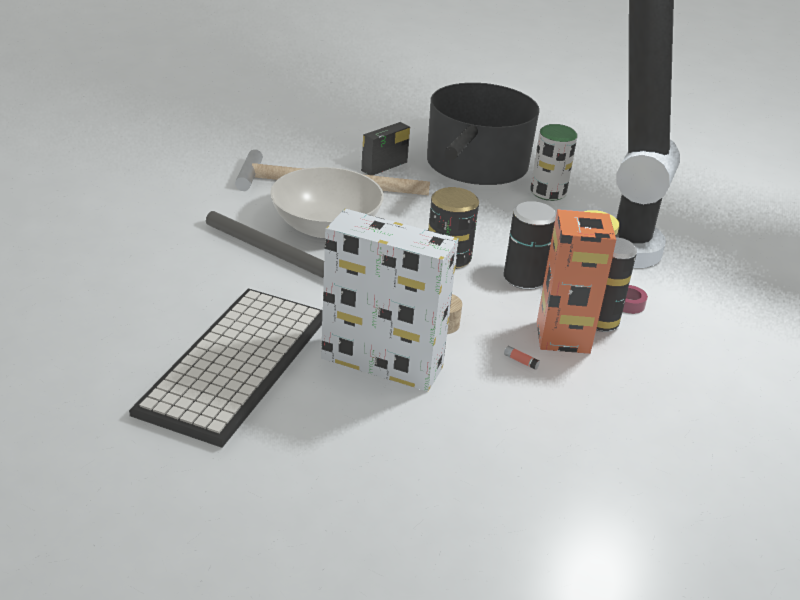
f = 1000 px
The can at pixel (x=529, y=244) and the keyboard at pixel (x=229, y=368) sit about 0.49 m from each other.
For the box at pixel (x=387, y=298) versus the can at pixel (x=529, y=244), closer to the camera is the box.
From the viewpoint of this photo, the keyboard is 1.30 m away.
